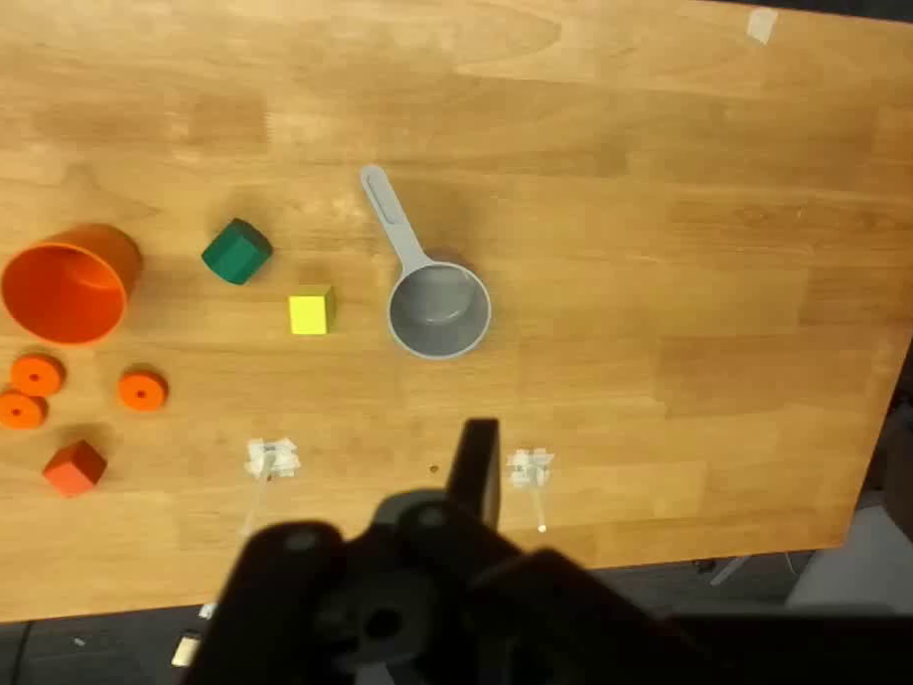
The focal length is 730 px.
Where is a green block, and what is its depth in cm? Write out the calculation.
Position in the image: (237, 253)
Opposite edges: (215, 275), (259, 231)
Apparent span = sqrt((259 - 215)^2 + (275 - 231)^2) = 62 px
Physical span: about 4.8 cm
Distance from the camera = focal length * physical span / apparent span = 730 * 4.8 / 62 = 56.5 cm
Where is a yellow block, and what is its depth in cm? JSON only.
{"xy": [312, 313], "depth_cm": 60.5}
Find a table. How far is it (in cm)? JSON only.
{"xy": [732, 327], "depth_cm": 74.1}
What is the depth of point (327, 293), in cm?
60.9
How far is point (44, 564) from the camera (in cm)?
68.3
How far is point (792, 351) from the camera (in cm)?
77.1
